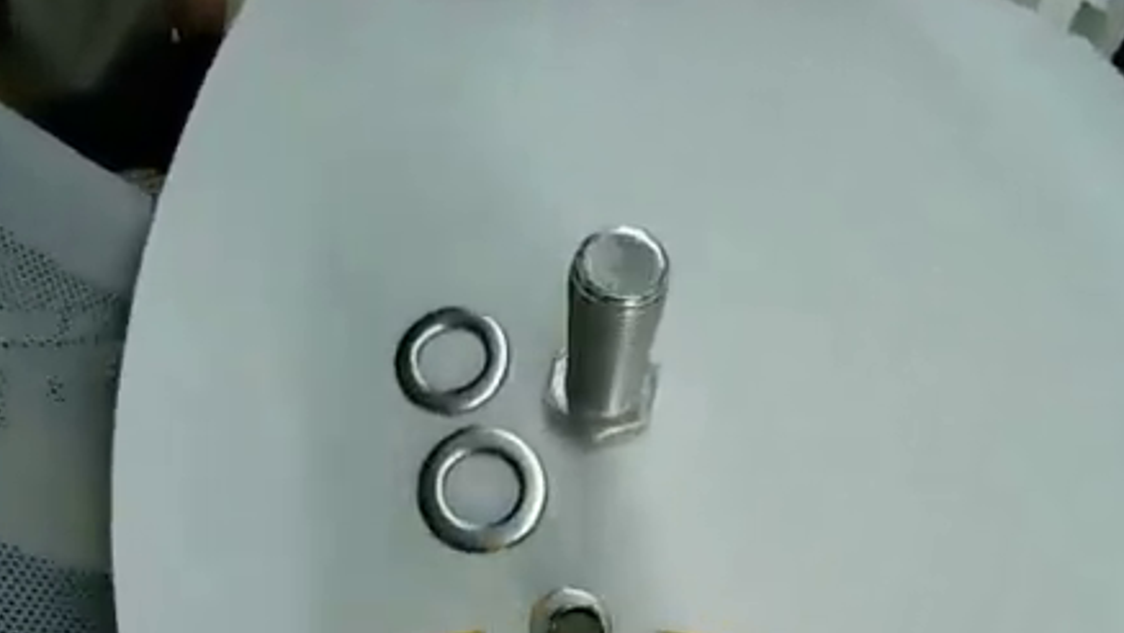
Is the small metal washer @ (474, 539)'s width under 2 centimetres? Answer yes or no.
No.

